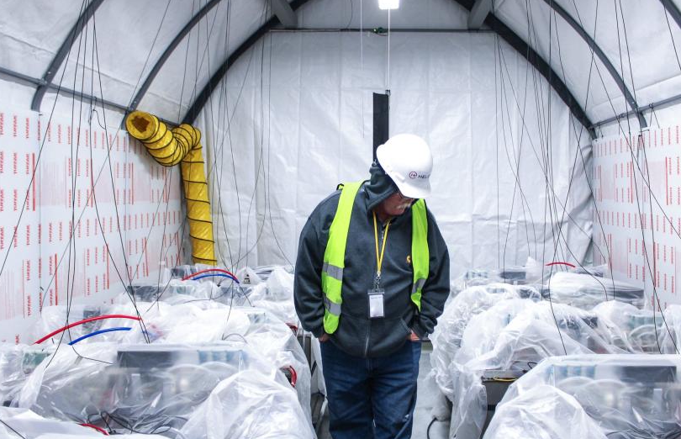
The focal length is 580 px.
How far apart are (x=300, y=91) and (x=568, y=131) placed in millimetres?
2741

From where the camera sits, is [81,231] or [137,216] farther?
[137,216]

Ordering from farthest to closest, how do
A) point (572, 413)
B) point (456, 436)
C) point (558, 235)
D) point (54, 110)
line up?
point (558, 235) → point (54, 110) → point (456, 436) → point (572, 413)

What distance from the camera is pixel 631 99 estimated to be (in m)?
4.49

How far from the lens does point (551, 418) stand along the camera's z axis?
174cm

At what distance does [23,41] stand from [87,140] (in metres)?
1.02

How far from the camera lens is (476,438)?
237cm

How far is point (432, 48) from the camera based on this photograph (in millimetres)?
5836

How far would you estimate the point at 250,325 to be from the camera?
279cm

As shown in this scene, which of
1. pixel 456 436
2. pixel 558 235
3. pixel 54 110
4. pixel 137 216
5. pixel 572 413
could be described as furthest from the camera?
pixel 558 235

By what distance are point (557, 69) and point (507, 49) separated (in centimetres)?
55

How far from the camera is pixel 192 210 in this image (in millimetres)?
5722

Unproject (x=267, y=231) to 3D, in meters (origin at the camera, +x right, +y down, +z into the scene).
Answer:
(-0.74, 0.12, 5.94)

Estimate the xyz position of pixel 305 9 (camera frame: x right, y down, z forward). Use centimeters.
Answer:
(-36, -216, 598)

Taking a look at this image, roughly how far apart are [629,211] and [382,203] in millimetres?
3844

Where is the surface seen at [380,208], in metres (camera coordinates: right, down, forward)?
(0.13, -0.03, 1.86)

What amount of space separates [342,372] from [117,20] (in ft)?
9.63

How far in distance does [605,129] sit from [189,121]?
4.07 metres

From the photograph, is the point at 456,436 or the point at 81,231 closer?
the point at 456,436

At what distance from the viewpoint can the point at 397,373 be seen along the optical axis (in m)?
1.88

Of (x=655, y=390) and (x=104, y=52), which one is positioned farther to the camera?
(x=104, y=52)

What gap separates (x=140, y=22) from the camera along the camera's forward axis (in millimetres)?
4018

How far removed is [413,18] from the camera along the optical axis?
5924mm
